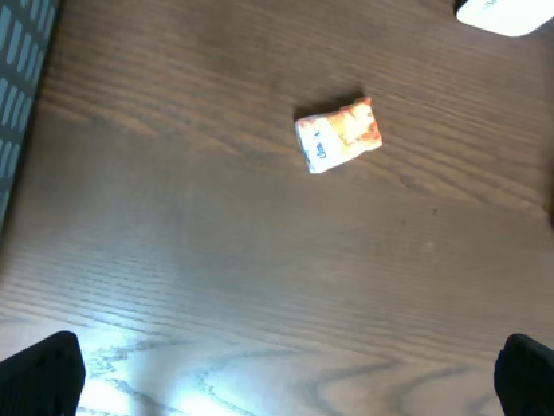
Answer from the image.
Looking through the camera, the spot at pixel 344,379 is about 44.2 cm away.
Measured in 3D, the distance from the spot at pixel 63,144 to the spot at pixel 75,220 is 6.8 cm.
The depth of the spot at pixel 171,66 is 40.1 cm.
From where the picture was taken, the spot at pixel 63,144 is about 38.6 cm away.
The real-world distance between the spot at pixel 171,66 and the spot at pixel 232,89 is approximately 5.9 cm.
